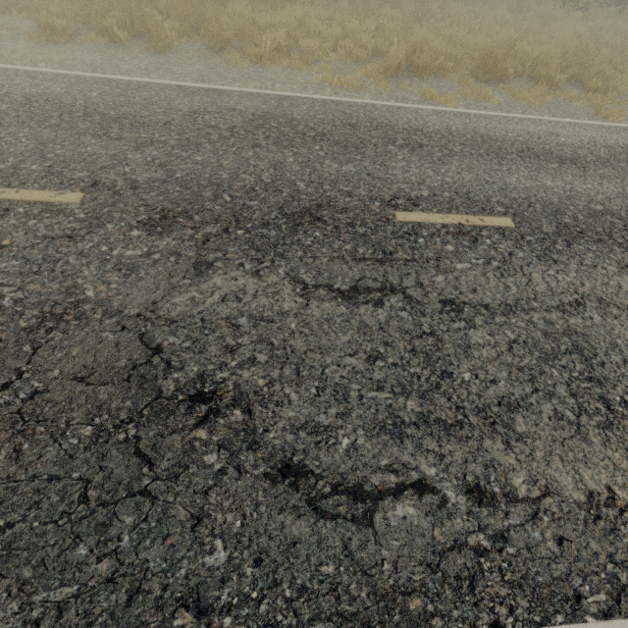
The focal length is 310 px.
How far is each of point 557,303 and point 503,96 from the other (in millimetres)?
6758

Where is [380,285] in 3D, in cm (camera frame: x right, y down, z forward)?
(65, -28, 308)

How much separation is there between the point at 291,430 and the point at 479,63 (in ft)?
31.8

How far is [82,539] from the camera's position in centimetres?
181

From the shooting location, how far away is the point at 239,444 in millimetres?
2158

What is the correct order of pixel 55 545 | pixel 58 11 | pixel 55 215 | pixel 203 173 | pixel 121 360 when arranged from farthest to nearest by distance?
1. pixel 58 11
2. pixel 203 173
3. pixel 55 215
4. pixel 121 360
5. pixel 55 545

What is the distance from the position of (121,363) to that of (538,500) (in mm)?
3149

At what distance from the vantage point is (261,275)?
300 cm

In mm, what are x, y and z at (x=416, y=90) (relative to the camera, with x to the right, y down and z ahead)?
(2280, -4963, 6980)

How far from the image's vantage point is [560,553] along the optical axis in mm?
2012

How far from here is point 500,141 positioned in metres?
5.34

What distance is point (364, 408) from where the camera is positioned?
238cm

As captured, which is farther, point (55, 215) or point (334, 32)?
point (334, 32)

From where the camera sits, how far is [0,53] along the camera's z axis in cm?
593

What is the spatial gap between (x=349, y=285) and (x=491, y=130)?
4.88 metres

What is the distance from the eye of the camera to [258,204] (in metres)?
3.60

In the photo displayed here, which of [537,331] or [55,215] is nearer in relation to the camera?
[537,331]

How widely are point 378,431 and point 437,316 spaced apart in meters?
1.25

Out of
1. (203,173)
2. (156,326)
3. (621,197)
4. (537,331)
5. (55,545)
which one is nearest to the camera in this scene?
(55,545)

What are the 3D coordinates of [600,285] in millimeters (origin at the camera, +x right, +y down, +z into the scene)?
(3106, -314, 3410)

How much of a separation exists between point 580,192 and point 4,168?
738 centimetres

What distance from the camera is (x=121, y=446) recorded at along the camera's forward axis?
208cm

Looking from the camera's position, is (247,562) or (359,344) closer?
(247,562)
